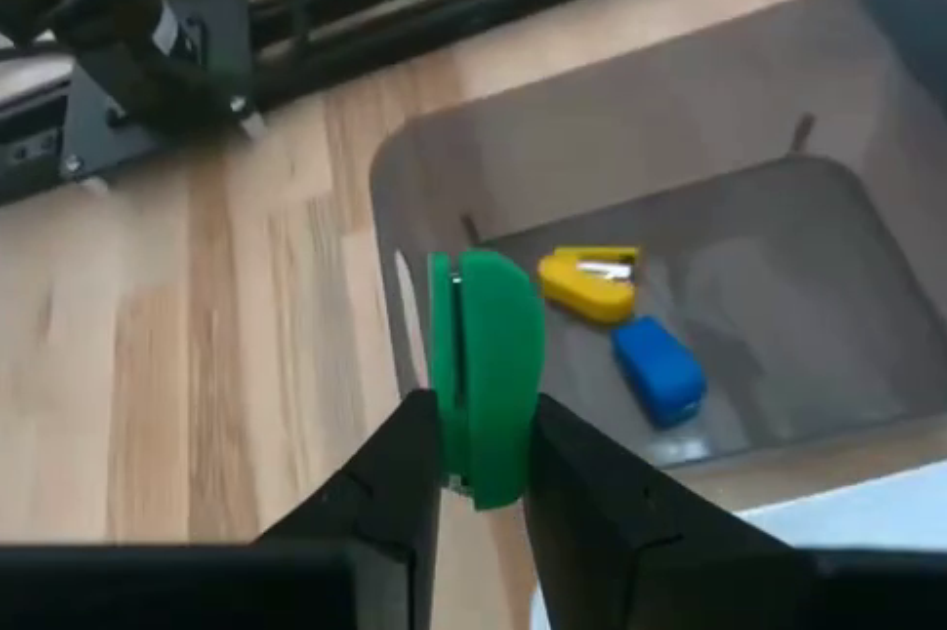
Question: If the small green stapler at pixel x=483, y=369 were turned to face the blue stapler at pixel x=657, y=369, would it be facing to the right or left in the photo?
Answer: Right

Question: After a horizontal mirror of the image, is the blue stapler at pixel x=657, y=369 found to the right or left of the small green stapler at pixel x=483, y=369?
Answer: Left

Question: Sorting items by how far they are from the camera, farthest first, does the small green stapler at pixel x=483, y=369 come after the blue stapler at pixel x=657, y=369?
Answer: Yes

